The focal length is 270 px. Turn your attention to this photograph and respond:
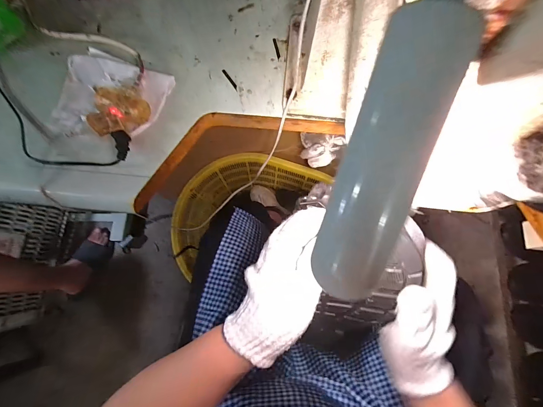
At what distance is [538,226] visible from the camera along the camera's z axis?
0.393 meters

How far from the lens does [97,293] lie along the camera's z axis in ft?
3.880

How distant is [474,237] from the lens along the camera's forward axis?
107.4 cm

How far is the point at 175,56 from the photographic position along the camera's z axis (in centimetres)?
44.6

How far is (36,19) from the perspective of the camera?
0.471m

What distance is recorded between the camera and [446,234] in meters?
1.132

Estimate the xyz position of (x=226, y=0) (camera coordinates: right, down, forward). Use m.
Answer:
(-0.080, -0.363, 0.478)

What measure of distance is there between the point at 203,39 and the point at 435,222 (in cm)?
112.9

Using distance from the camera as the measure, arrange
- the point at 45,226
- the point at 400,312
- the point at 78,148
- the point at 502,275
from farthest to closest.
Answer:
the point at 45,226 > the point at 502,275 > the point at 78,148 > the point at 400,312

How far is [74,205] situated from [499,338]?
4.610ft

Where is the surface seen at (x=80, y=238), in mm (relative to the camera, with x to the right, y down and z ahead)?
(-853, 156, 1194)

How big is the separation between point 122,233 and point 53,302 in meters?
0.391

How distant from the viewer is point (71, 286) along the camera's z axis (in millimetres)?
1117

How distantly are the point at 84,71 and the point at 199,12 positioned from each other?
0.727 feet

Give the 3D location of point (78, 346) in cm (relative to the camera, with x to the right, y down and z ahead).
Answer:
(-87.0, 64.3, 120.3)

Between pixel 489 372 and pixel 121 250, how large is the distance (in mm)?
1562

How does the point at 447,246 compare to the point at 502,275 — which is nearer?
the point at 502,275

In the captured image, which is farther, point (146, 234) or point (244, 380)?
point (146, 234)

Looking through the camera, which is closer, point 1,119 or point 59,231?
point 1,119

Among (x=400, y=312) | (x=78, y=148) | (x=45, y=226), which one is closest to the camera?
(x=400, y=312)

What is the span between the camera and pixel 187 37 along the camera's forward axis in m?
0.463

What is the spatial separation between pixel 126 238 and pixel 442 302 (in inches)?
45.17

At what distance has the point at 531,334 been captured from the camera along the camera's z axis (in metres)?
0.783
